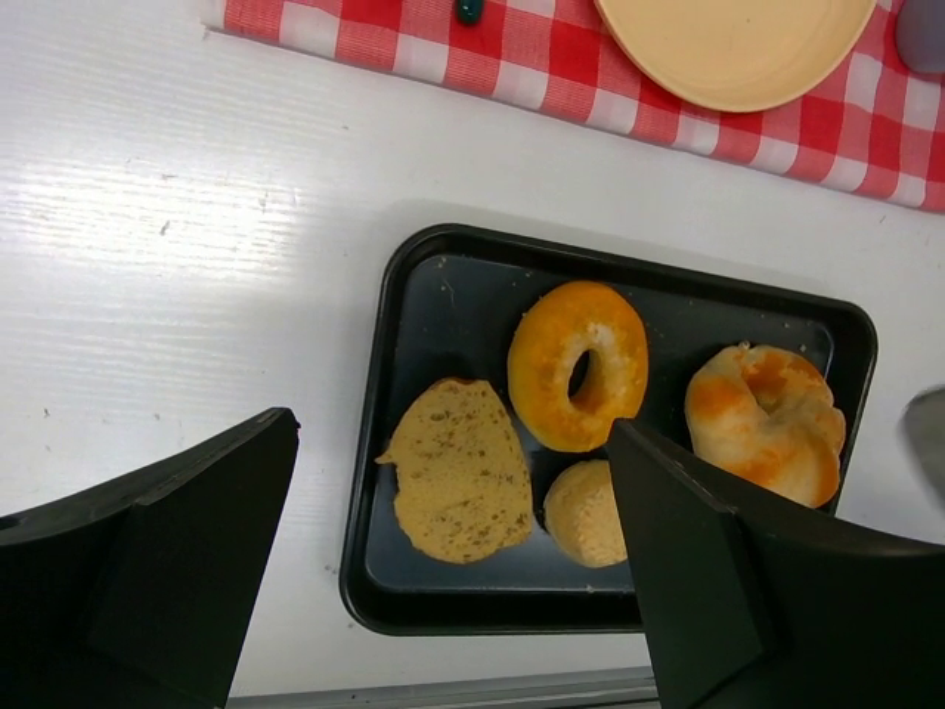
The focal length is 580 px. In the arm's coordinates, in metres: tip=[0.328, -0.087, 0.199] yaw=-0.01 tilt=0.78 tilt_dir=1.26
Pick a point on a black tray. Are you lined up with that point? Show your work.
Black tray: at (461, 284)
Where the gripper would land if lowered straight down: (375, 346)
Gap right in the image ~ 0.053 m
Gap up in the image ~ 0.032 m
Image right, in the arm's axes = (cos(yaw), sin(yaw)) = (cos(-0.01), sin(-0.01)) = (1.000, -0.010)
Image up, in the arm's axes = (-sin(yaw), cos(yaw)) = (0.010, 1.000)
Move = gap right * image right + gap up * image up = 0.053 * (1.000, -0.010) + 0.032 * (0.010, 1.000) = (0.053, 0.031) m
Goal = tip + move = (0.328, -0.087) + (0.053, 0.031) = (0.381, -0.056) m
Length of the move = sqrt(0.053**2 + 0.031**2) = 0.061 m
Lined up (within 0.02 m)? 0.061 >= 0.02, so no
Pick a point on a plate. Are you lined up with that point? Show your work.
Plate: at (730, 55)
Where the gripper would land if lowered straight down: (375, 346)
Gap right in the image ~ 0.213 m
Gap up in the image ~ 0.167 m
Image right, in the arm's axes = (cos(yaw), sin(yaw)) = (cos(-0.01), sin(-0.01)) = (1.000, -0.010)
Image up, in the arm's axes = (-sin(yaw), cos(yaw)) = (0.010, 1.000)
Move = gap right * image right + gap up * image up = 0.213 * (1.000, -0.010) + 0.167 * (0.010, 1.000) = (0.215, 0.165) m
Goal = tip + move = (0.328, -0.087) + (0.215, 0.165) = (0.543, 0.078) m
Length of the move = sqrt(0.215**2 + 0.165**2) = 0.271 m
Lined up (within 0.02 m)? 0.271 >= 0.02, so no
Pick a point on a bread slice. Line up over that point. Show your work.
Bread slice: at (464, 486)
Where the gripper would land if lowered straight down: (375, 346)
Gap right in the image ~ 0.050 m
Gap up in the image ~ -0.083 m
Image right, in the arm's axes = (cos(yaw), sin(yaw)) = (cos(-0.01), sin(-0.01)) = (1.000, -0.010)
Image up, in the arm's axes = (-sin(yaw), cos(yaw)) = (0.010, 1.000)
Move = gap right * image right + gap up * image up = 0.050 * (1.000, -0.010) + (-0.083) * (0.010, 1.000) = (0.049, -0.084) m
Goal = tip + move = (0.328, -0.087) + (0.049, -0.084) = (0.377, -0.171) m
Length of the move = sqrt(0.049**2 + (-0.084)**2) = 0.097 m
Lined up to begin with (within 0.02 m)? 0.097 >= 0.02, so no
